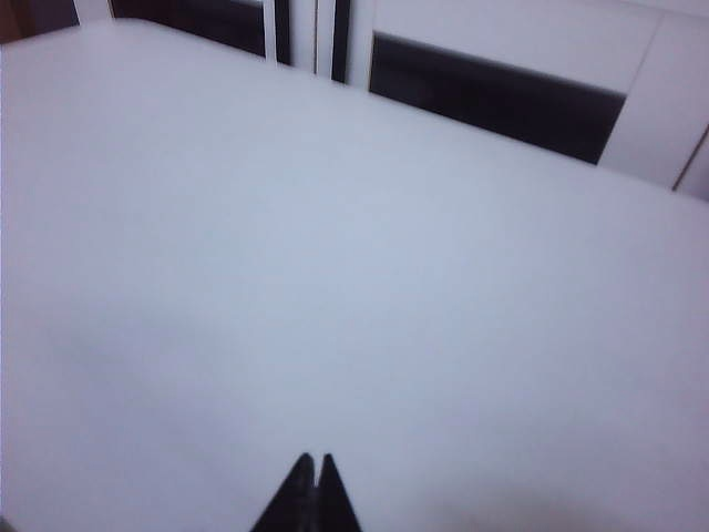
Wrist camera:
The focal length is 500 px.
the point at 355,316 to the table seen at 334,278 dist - 3.3 cm.
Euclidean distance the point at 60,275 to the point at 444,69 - 40.3 cm.
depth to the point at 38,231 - 31.8 cm.
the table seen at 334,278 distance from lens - 30.9 cm.
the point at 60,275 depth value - 29.2 cm.
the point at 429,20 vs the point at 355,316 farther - The point at 429,20.
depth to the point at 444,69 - 52.0 cm.
